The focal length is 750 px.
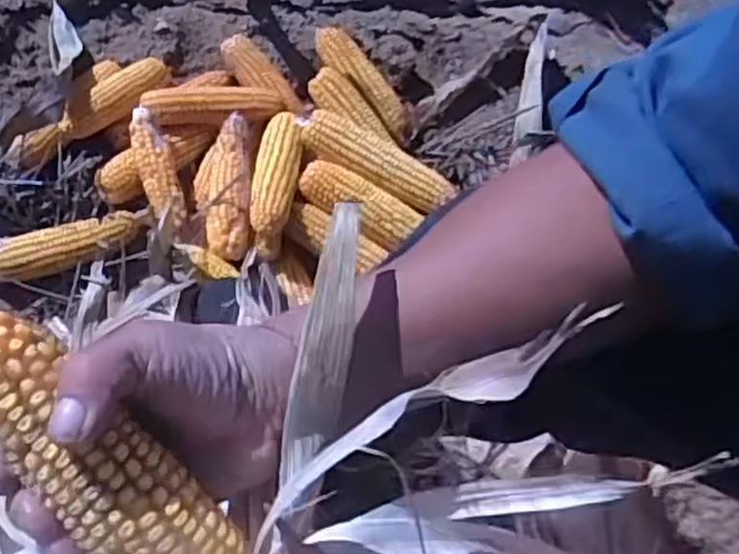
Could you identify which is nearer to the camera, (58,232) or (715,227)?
(715,227)

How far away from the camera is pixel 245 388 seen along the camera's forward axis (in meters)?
0.297

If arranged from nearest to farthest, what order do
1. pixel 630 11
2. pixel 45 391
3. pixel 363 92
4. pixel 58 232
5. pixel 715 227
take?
pixel 45 391, pixel 715 227, pixel 58 232, pixel 363 92, pixel 630 11

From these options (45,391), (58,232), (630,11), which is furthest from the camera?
(630,11)

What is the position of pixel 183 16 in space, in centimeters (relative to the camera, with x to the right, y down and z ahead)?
(-25.0, -35.4, 96.8)

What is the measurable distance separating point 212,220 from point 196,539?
559 mm

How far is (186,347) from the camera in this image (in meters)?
0.283

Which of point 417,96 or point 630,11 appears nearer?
point 417,96

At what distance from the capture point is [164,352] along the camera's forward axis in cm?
27.4

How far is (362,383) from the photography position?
320 mm

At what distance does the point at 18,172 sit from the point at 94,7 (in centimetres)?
34.4

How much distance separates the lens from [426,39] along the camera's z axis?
3.211ft

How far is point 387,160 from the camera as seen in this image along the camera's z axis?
86.6 cm

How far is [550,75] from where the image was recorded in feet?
3.270

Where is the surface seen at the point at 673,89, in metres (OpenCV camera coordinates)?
(0.112, -0.074, 0.323)

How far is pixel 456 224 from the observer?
351mm

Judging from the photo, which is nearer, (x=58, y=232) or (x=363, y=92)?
(x=58, y=232)

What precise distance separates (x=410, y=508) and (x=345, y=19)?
761 millimetres

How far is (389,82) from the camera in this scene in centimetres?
94.7

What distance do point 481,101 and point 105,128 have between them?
46.4cm

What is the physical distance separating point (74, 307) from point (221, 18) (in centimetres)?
43.6

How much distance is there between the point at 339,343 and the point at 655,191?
132 millimetres

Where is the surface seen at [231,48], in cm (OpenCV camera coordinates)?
(-17.3, -29.0, 92.0)
